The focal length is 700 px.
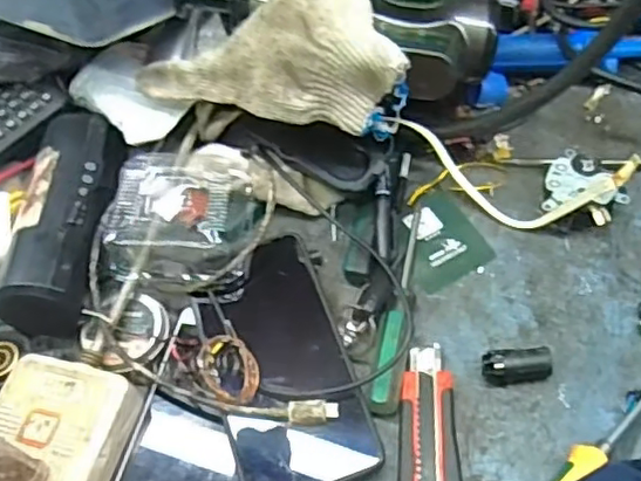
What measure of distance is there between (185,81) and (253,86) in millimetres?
50

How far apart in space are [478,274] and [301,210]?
0.417ft

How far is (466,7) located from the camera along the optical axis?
0.44m

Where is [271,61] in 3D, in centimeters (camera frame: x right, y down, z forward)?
(-2.8, -10.5, 41.9)

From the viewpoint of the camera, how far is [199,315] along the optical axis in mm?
429

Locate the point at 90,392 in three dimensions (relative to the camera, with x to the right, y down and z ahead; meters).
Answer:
(-0.123, 0.083, 0.388)

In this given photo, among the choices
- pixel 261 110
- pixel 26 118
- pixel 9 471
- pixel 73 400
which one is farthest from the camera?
pixel 26 118

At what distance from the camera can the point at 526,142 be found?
19.92 inches

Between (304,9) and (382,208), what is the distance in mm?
131

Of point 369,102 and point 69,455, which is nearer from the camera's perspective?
point 69,455

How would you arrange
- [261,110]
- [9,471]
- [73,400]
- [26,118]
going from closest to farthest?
1. [9,471]
2. [73,400]
3. [261,110]
4. [26,118]

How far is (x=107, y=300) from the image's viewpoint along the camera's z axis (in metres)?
0.44

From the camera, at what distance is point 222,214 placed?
16.56 inches

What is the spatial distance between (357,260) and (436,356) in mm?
81

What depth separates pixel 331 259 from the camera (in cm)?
46.7

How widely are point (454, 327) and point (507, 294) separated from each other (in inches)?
1.66

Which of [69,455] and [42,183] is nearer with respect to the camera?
[69,455]

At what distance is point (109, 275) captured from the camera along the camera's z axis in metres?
0.45

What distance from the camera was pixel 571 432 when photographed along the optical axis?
37.8 cm

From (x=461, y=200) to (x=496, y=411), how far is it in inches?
5.99

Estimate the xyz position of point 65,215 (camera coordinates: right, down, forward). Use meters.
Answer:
(-0.151, -0.014, 0.432)

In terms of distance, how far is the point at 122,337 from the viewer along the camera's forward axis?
1.394ft

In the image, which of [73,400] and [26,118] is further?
[26,118]
